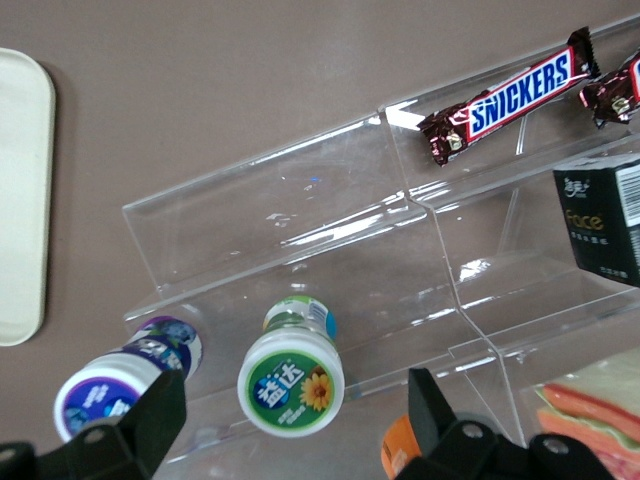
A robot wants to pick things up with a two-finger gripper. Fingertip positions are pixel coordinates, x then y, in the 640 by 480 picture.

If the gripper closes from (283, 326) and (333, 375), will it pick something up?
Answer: No

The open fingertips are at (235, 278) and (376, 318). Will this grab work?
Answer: No

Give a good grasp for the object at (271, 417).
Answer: [[230, 351], [359, 375]]

